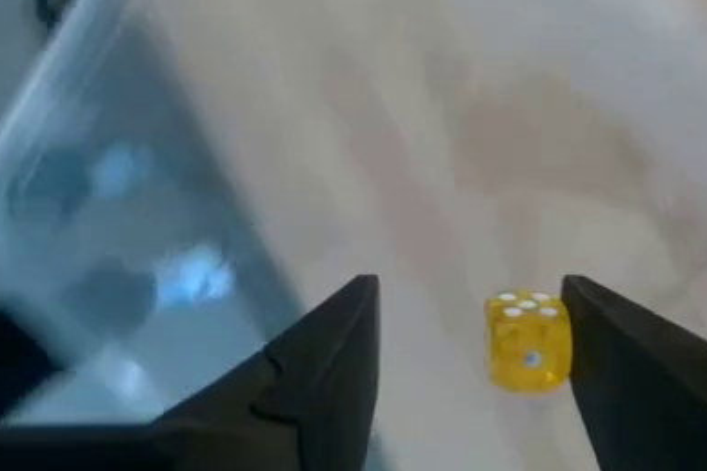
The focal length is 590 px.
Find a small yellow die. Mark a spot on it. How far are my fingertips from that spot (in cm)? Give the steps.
Where the fingertips would meet: pixel (480, 302), depth: about 10.9 cm
Small yellow die: pixel (529, 342), depth: about 9.8 cm
Forward = object depth - fingertip depth = 9.8 - 10.9 = -1.1 cm
Right of the fingertips: about 0.7 cm
Down from the fingertips: about 0.5 cm
Straight-line distance = sqrt(forward^2 + right^2 + down^2) = sqrt((-1.1)^2 + 0.7^2 + 0.5^2) = 1.4 cm
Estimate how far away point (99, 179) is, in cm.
34.4
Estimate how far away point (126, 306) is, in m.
0.355
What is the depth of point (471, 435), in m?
0.325
